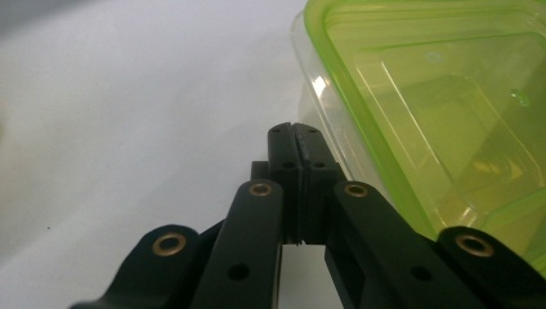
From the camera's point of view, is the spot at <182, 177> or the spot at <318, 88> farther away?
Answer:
the spot at <318, 88>
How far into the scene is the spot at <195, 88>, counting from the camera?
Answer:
about 14.3 cm
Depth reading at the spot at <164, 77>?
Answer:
about 14.2 cm
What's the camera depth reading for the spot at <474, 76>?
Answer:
about 18.1 cm
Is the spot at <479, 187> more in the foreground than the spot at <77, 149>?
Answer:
no
